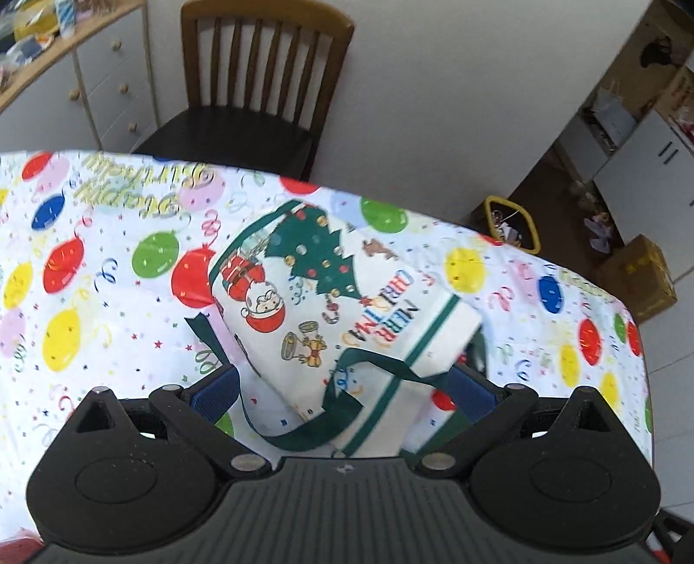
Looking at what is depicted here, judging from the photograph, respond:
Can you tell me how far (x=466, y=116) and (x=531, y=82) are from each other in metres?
0.239

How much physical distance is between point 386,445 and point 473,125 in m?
0.976

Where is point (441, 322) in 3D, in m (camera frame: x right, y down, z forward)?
(0.067, 0.023, 0.214)

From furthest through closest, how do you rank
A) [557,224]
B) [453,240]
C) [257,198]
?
[557,224] → [453,240] → [257,198]

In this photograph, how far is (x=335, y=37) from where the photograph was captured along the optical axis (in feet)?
1.843

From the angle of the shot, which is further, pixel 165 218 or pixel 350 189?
pixel 350 189

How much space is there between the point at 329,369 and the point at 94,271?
0.190 m

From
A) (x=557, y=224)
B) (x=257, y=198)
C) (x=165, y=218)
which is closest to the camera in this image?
(x=165, y=218)

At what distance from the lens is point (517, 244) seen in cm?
104.7

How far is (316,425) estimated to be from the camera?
168mm

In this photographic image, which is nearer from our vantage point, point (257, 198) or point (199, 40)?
point (257, 198)

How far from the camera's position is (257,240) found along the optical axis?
0.615 ft

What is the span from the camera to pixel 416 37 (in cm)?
62.5

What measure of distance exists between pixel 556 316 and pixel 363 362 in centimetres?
22.2

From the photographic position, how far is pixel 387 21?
1.944 feet

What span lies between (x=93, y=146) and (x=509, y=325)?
0.883m

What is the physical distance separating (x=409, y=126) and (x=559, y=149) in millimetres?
2154

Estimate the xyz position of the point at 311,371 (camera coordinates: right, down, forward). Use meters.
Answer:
(-0.018, 0.045, 0.176)

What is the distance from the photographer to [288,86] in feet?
2.397

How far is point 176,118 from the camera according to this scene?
0.722 metres

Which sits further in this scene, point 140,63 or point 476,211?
point 476,211

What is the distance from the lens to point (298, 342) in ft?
0.593

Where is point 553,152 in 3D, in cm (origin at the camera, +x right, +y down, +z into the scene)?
(175.0, -114.1, 211.3)
